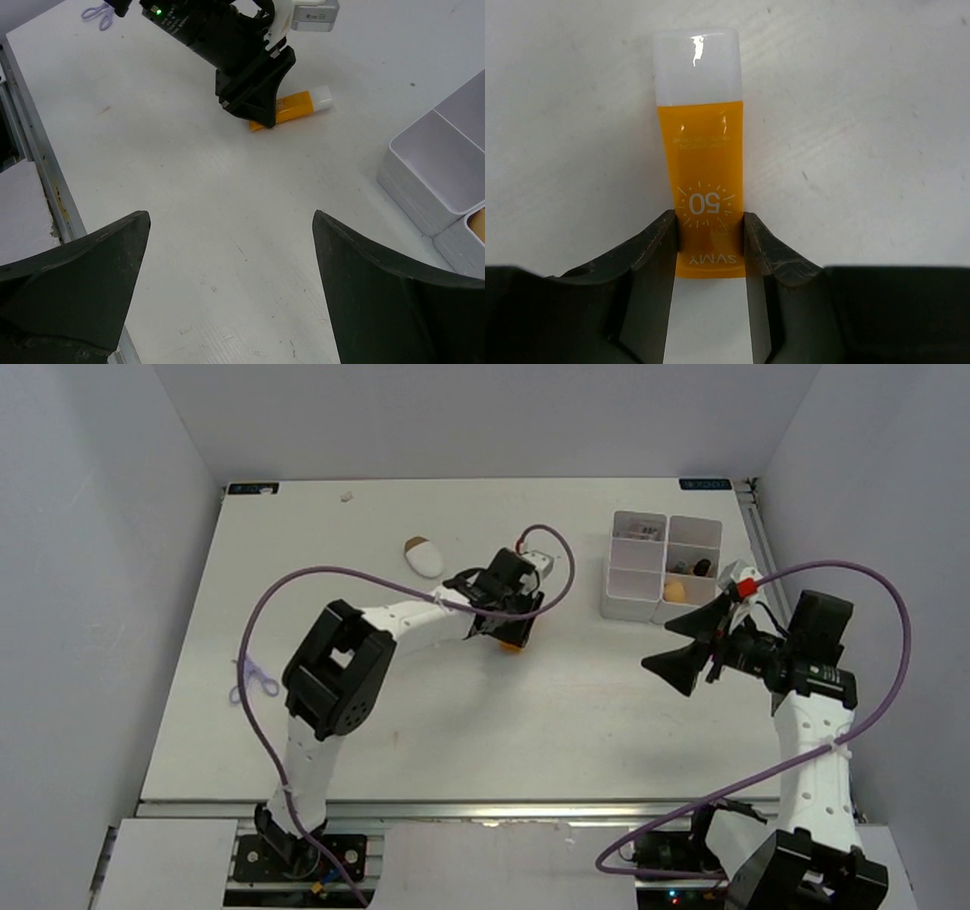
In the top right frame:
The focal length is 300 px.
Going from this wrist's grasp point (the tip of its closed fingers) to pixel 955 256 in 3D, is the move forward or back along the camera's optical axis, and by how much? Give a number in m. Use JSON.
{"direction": "forward", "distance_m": 0.028}

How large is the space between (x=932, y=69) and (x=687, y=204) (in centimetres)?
13.9

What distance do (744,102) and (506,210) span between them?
127mm

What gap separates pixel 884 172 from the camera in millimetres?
159

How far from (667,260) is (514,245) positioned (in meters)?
0.09

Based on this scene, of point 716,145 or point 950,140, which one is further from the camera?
point 950,140

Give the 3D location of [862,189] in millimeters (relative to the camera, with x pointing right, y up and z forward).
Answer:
(76, -3, 160)

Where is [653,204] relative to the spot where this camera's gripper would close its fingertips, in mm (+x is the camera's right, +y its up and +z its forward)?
(-29, 7, 1)

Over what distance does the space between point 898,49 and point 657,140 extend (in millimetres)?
125

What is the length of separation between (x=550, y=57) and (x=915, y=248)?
0.21 meters

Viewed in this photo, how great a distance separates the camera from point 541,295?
4.2 cm

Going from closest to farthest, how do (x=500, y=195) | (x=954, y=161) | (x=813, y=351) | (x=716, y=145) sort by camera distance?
(x=813, y=351) < (x=716, y=145) < (x=500, y=195) < (x=954, y=161)

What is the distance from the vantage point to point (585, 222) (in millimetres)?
149

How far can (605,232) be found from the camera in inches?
5.95

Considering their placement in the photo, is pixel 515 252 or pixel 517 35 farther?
pixel 515 252

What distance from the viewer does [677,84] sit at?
0.379 ft

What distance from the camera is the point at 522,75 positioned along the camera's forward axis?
129 mm

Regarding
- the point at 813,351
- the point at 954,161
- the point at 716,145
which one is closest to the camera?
the point at 813,351

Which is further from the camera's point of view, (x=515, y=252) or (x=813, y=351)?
(x=515, y=252)

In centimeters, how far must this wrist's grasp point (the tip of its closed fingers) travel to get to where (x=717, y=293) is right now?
4.8

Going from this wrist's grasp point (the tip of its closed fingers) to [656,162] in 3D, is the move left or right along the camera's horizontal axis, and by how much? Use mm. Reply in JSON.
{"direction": "left", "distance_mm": 26}

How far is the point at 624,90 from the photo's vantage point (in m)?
0.14

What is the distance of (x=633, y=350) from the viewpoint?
0.08 m

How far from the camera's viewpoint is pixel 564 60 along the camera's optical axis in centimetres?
12.9

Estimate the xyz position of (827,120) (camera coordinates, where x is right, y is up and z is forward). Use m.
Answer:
(0.053, 0.032, 0.148)

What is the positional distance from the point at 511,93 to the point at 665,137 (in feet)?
0.24

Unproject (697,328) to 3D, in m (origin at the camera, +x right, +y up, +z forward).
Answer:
(-0.014, -0.083, 0.171)
